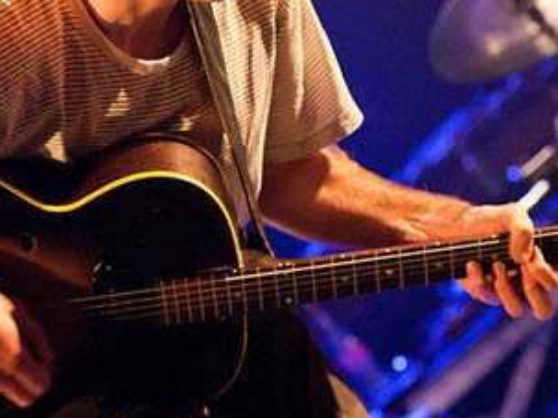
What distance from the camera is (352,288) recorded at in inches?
96.1

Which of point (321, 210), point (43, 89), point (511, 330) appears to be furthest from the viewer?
point (511, 330)

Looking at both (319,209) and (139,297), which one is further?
(319,209)

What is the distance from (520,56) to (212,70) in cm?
349

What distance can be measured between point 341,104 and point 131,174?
0.73 metres

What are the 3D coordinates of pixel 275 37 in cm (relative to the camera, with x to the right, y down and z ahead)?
(-1, -45, 274)

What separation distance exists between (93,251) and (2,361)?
0.32 m

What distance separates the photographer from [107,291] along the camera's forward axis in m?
2.43

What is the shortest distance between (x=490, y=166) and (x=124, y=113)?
3.99 m

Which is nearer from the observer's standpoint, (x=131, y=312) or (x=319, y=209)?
(x=131, y=312)

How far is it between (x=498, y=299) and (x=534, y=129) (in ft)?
13.2

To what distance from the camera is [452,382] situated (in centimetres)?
585

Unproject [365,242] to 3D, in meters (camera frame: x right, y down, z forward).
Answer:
(0.22, 0.08, 2.78)

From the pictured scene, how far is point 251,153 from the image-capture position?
8.77 ft

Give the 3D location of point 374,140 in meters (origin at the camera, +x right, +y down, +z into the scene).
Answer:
(0.61, -0.44, 6.82)

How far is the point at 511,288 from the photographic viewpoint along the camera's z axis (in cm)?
236

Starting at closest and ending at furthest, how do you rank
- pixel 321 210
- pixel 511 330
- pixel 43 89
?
pixel 43 89 → pixel 321 210 → pixel 511 330

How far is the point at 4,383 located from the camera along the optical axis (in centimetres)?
235

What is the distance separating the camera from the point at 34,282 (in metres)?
2.44

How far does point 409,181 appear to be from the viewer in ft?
21.4

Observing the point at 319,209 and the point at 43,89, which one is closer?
the point at 43,89

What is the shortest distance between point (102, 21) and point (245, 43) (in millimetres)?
374

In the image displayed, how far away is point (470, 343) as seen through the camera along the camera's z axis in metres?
5.93
